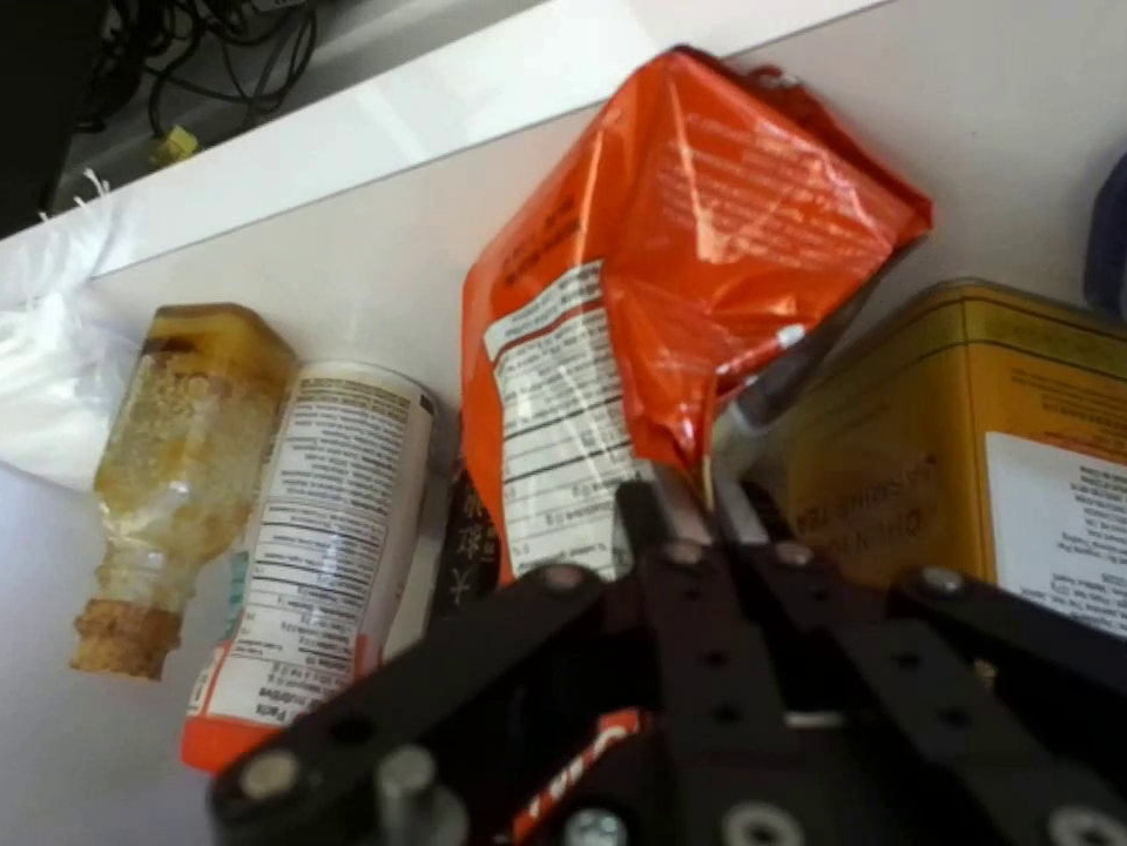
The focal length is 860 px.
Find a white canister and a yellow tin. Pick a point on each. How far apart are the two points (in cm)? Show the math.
White canister: pixel (319, 529), depth ≈ 27.7 cm
Yellow tin: pixel (1053, 398), depth ≈ 20.1 cm
Difference across the image ≈ 19.4 cm
Depth difference = 27.7 - 20.1 = 7.6 cm
Distance = sqrt(difference across the image^2 + depth difference^2) = sqrt(19.4^2 + 7.6^2) = 20.8 cm
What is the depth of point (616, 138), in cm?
16.6
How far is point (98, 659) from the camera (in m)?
0.25
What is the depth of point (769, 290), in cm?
15.8
